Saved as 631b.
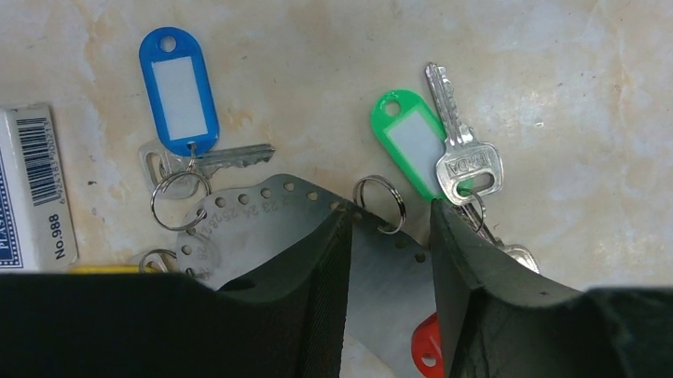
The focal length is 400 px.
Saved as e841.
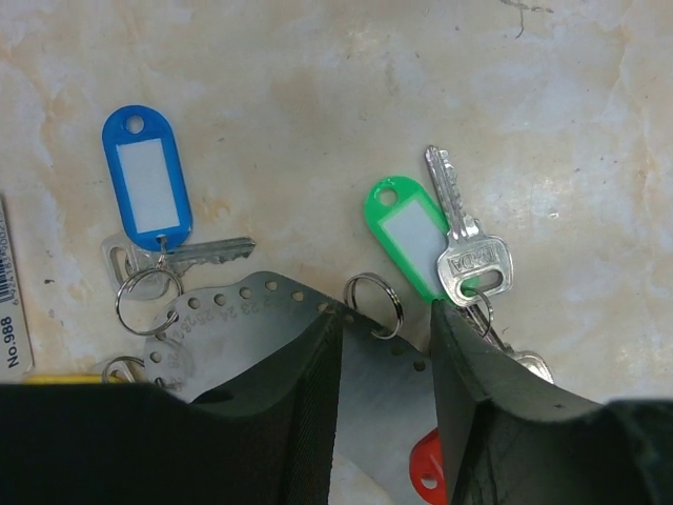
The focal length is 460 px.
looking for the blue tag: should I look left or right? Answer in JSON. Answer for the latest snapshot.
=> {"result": "left"}
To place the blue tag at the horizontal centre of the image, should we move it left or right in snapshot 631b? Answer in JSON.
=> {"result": "right"}
